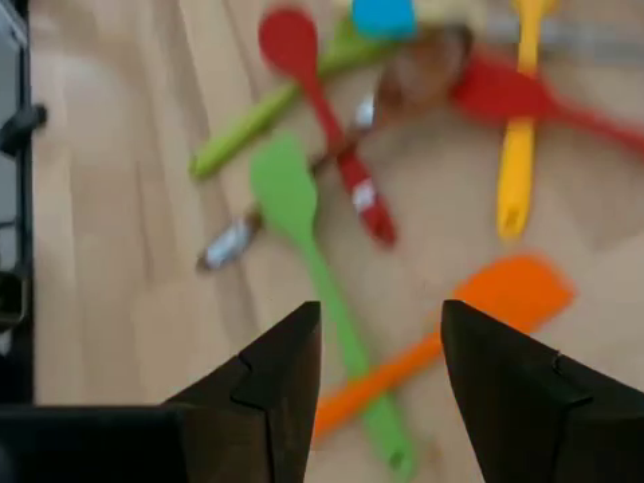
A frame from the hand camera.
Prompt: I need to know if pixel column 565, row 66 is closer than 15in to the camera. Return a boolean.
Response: true

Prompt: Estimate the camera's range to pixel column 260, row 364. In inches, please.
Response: 2.8

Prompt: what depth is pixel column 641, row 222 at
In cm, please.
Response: 20.9

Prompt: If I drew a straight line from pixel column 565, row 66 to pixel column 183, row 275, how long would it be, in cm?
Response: 27.9

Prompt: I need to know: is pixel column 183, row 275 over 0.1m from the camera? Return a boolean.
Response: true

